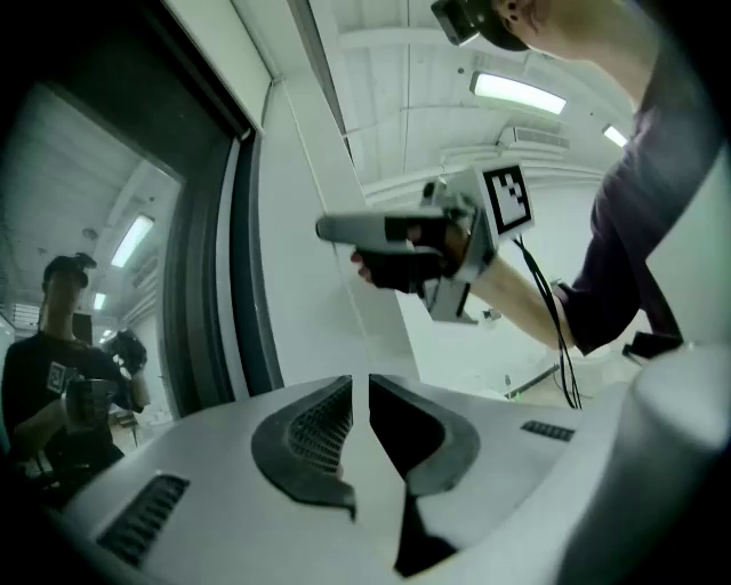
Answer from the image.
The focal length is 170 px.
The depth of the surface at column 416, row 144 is 1457 mm.
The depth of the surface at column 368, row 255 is 175 mm.
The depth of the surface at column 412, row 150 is 1521 mm.
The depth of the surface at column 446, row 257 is 137 mm.
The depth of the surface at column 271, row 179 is 379 mm.
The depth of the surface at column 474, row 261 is 119 mm.
